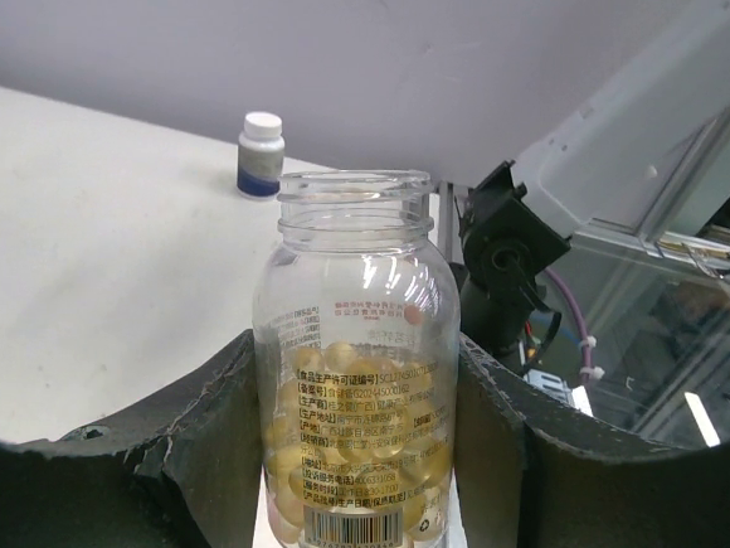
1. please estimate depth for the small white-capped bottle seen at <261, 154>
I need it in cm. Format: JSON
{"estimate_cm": 52.8}
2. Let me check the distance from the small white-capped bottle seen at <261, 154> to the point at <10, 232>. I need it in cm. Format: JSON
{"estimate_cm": 24.5}
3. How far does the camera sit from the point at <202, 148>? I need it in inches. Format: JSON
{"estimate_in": 25.0}
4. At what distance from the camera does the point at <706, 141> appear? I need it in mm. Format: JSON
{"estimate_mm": 607}
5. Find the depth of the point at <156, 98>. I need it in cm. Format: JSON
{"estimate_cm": 68.9}
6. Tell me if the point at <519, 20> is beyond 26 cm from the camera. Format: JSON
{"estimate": true}
